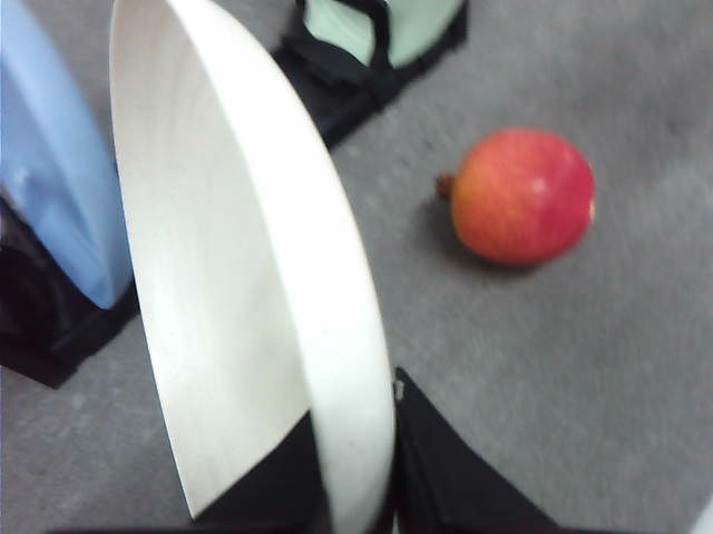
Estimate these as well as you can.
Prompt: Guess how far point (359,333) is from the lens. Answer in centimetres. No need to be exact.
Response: 8 centimetres

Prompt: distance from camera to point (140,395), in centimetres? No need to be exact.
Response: 31 centimetres

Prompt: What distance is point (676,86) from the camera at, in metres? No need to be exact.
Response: 0.37 metres

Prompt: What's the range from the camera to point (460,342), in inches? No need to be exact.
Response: 12 inches

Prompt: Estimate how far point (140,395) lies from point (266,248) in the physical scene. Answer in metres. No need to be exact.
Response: 0.20 metres

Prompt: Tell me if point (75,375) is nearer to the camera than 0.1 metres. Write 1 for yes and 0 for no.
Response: 0

